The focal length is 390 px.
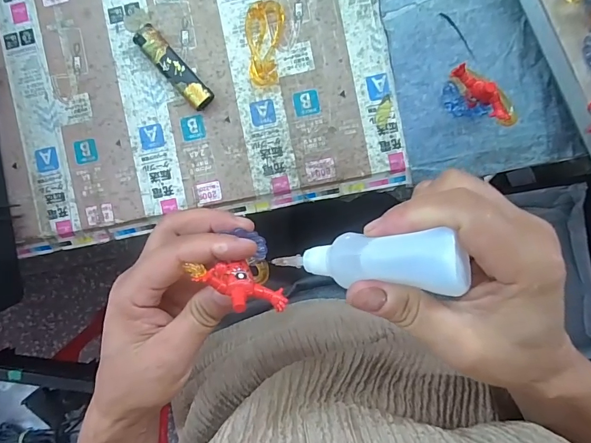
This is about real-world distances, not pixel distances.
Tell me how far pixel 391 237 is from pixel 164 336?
0.137 meters

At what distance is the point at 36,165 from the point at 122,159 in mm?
77

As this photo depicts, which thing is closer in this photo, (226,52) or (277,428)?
(277,428)

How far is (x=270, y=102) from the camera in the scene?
318 mm

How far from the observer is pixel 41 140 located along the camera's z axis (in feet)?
1.041

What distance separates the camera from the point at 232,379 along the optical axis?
34.8cm

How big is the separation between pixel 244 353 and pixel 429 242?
234 mm

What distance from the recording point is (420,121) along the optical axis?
12.44 inches

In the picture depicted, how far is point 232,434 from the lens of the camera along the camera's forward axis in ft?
0.760

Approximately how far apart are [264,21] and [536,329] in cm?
27.8

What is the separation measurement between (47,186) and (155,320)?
0.185m

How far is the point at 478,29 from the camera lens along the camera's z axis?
1.020 ft

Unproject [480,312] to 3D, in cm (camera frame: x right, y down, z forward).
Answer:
(8.5, 4.2, 19.0)

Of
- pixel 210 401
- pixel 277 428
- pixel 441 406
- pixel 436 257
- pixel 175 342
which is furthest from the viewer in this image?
pixel 210 401

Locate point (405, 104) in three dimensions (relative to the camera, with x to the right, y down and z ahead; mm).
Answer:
(86, -94, 315)

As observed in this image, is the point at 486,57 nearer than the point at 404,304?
No

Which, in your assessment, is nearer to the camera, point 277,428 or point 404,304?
point 404,304

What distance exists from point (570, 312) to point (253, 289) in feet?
3.623

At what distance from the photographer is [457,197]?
0.171 meters

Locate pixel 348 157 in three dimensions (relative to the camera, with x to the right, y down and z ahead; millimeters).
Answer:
(42, -52, 320)

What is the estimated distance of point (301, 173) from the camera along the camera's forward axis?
1.056 feet

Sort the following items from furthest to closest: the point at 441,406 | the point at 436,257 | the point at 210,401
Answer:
the point at 210,401
the point at 441,406
the point at 436,257

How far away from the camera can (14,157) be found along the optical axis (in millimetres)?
319
